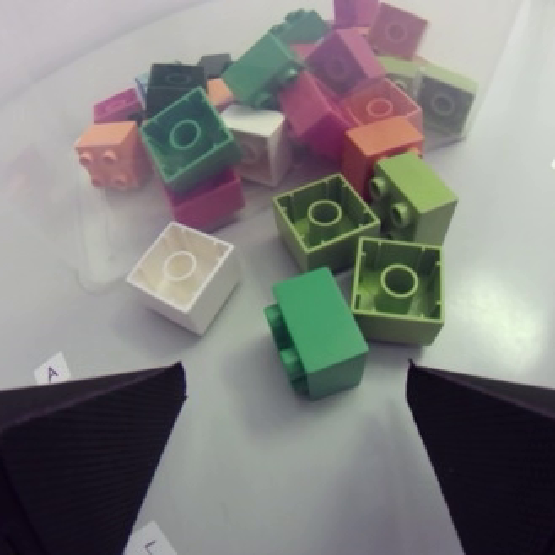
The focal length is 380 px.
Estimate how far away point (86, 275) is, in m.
0.166
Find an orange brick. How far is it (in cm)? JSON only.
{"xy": [387, 137], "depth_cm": 15.6}
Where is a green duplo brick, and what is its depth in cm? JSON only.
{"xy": [323, 213], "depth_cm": 15.2}
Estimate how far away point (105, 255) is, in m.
0.163
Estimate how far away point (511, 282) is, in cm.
14.7
